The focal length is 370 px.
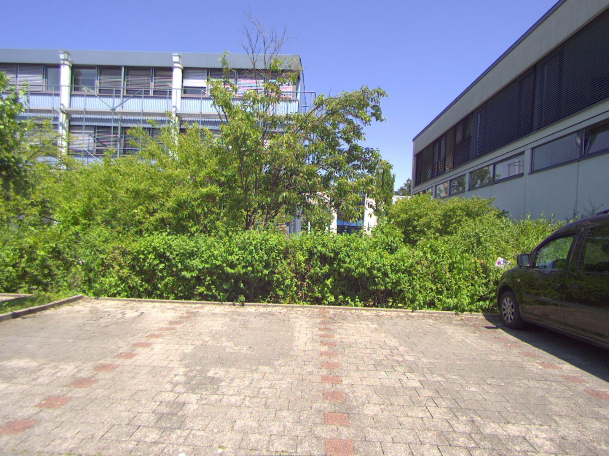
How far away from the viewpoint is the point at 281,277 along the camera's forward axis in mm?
7515

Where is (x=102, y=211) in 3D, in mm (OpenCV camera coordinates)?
(-5250, -399, 9518)

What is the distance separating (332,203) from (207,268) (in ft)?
12.9

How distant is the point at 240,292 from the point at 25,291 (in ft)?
13.7

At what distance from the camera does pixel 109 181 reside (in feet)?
30.6

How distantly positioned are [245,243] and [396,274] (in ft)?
9.88

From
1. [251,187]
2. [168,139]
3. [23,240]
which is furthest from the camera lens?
[251,187]

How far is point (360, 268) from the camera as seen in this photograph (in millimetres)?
7380

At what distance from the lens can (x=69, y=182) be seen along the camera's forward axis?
9.25 metres

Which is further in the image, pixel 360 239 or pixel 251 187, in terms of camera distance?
pixel 251 187

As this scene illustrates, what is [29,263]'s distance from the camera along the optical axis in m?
7.66

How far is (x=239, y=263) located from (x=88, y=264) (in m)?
3.07

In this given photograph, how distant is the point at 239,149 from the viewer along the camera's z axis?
8.20m

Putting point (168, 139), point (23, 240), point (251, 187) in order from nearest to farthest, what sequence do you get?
point (23, 240), point (168, 139), point (251, 187)

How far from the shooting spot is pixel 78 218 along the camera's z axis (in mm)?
8536

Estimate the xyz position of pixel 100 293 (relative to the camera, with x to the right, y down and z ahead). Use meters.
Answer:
(-4.16, 1.29, 7.45)

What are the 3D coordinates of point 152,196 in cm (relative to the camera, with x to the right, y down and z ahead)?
(-358, -71, 864)

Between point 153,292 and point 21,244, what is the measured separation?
10.9 feet

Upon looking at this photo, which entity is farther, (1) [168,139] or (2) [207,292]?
(1) [168,139]

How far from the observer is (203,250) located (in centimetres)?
751

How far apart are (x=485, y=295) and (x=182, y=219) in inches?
260

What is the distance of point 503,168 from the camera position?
17841mm
